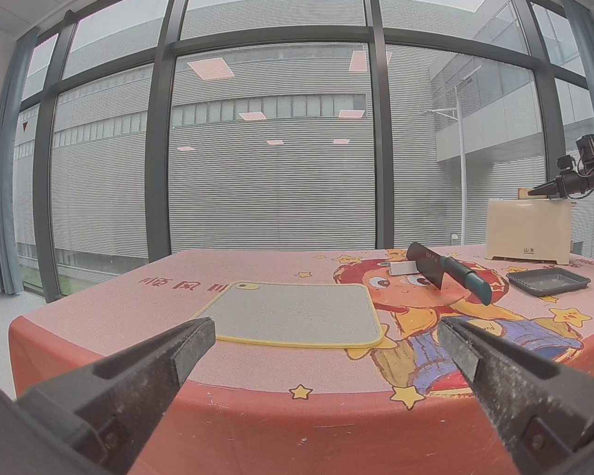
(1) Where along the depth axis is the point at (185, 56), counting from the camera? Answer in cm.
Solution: Approx. 140.8 centimetres
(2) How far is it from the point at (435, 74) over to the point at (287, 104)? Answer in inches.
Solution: Approx. 41.0 inches
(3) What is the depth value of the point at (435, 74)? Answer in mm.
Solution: Approx. 1244 millimetres
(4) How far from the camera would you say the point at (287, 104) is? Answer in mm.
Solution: Approx. 1415 millimetres
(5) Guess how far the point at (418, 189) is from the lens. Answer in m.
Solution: Approx. 1.386 metres
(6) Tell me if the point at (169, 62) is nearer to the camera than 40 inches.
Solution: No
